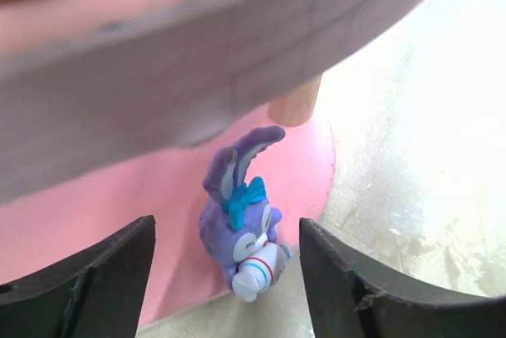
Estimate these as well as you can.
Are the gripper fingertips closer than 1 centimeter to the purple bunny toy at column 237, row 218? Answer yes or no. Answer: No
